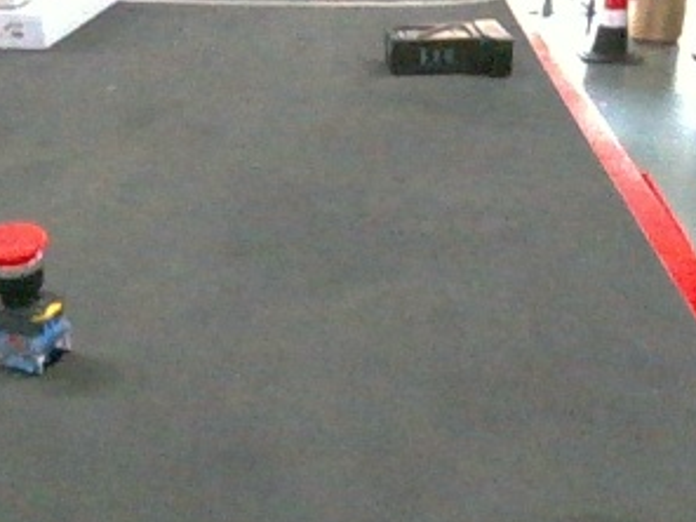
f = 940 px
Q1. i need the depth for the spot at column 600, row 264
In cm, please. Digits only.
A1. 68.1

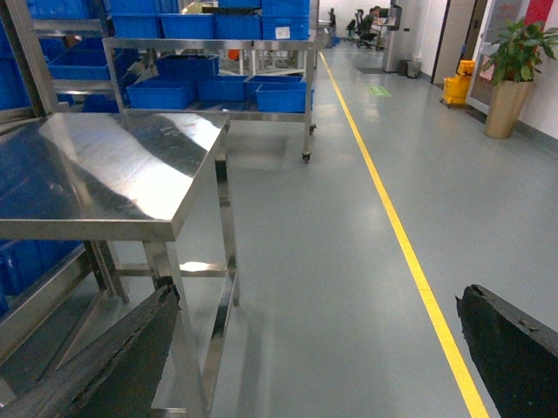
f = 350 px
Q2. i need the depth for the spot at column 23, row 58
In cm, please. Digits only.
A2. 96.4

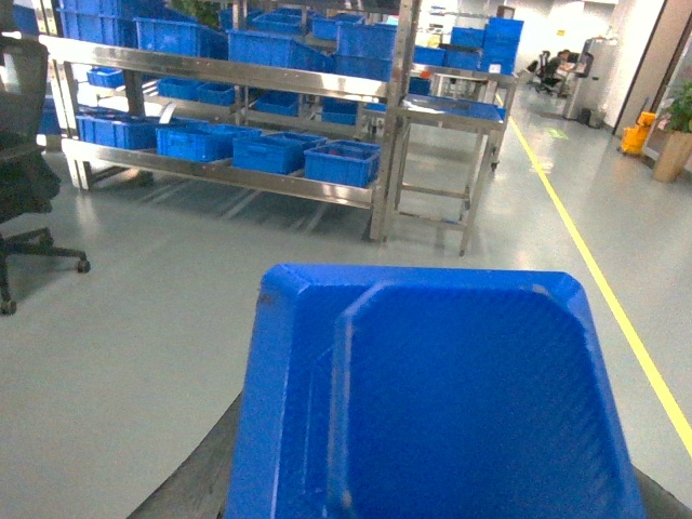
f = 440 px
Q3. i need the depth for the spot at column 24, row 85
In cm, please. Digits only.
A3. 175.2

